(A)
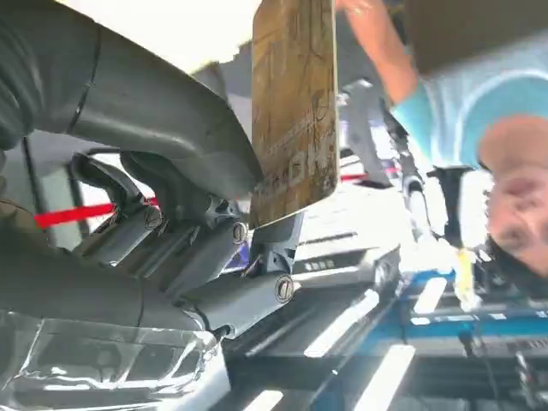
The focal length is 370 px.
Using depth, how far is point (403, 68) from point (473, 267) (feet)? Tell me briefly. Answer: 5.0 feet or so.
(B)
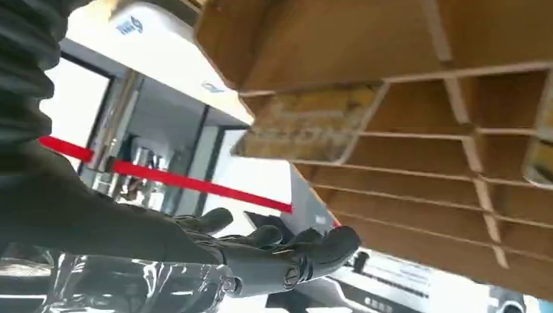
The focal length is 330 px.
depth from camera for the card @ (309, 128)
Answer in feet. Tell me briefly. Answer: Roughly 0.4 feet.
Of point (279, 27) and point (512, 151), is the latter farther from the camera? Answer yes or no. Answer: no
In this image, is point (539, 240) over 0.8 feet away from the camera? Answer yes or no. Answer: no
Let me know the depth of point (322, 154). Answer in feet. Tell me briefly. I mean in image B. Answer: It's about 0.4 feet away.
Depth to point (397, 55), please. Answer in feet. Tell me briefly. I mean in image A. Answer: Looks like 2.4 feet.
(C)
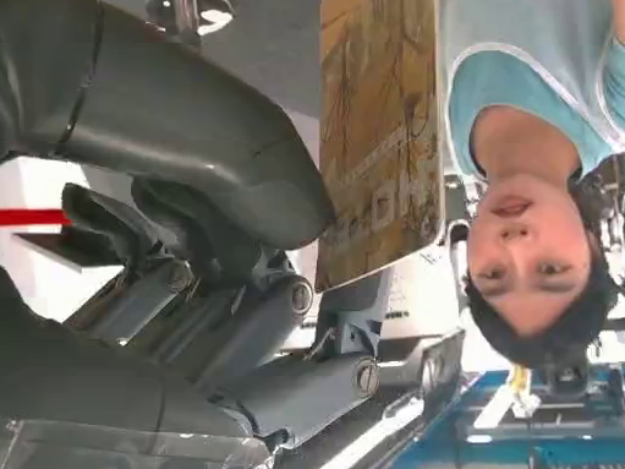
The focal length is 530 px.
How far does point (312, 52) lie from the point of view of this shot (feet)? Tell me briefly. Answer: Depth: 8.8 feet.
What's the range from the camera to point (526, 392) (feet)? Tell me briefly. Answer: About 6.2 feet.
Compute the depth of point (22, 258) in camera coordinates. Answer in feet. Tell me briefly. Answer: The camera is 11.1 feet from point (22, 258).
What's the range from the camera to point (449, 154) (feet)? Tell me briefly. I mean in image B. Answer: Maybe 0.5 feet.
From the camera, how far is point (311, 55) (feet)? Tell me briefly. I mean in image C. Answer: Approximately 8.9 feet.
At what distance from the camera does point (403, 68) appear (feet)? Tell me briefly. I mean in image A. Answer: It's roughly 2.4 feet from the lens.
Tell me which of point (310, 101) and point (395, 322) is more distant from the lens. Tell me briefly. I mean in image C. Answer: Point (395, 322) lies farther out.
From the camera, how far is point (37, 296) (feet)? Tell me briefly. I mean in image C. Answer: Point (37, 296) sits about 11.0 feet away.
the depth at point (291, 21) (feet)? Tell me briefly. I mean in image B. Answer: It's about 0.6 feet away.
